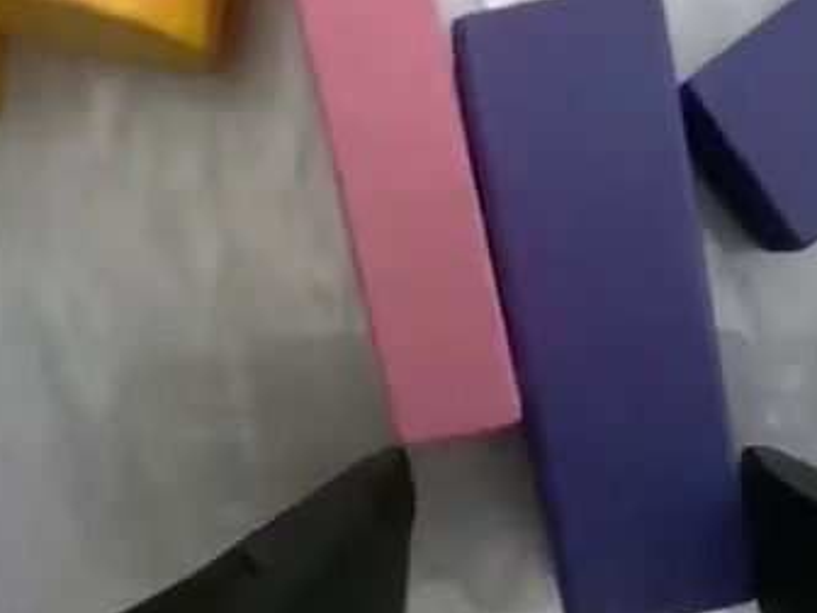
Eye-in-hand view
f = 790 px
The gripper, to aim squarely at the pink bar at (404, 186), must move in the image up.
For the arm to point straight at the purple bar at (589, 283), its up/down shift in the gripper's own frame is three centimetres up.
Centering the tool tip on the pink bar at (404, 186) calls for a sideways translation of two centimetres to the left.
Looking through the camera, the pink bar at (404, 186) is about eight centimetres away.
